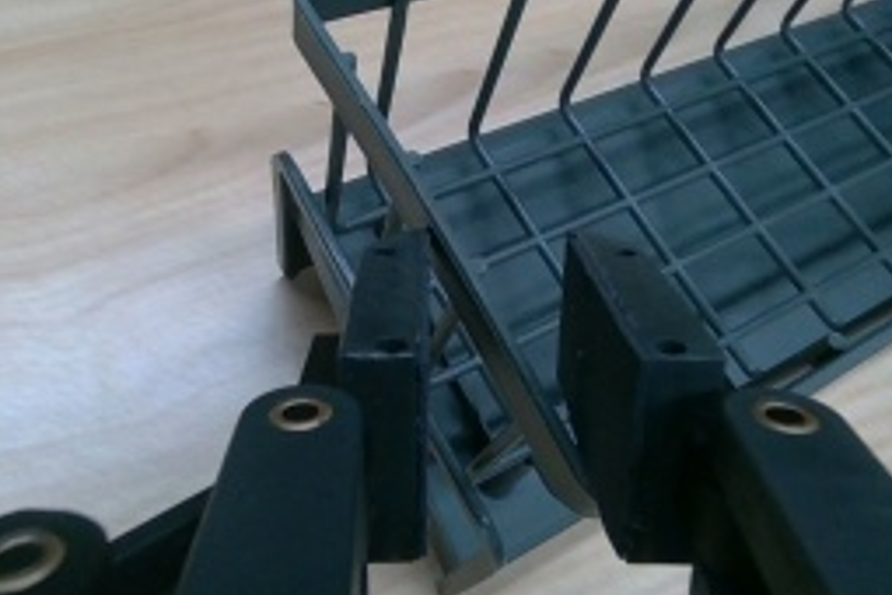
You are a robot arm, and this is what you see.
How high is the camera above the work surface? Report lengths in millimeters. 190 millimeters.
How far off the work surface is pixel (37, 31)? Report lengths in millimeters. 0 millimeters.
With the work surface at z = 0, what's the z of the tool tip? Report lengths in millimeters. 90 millimeters.
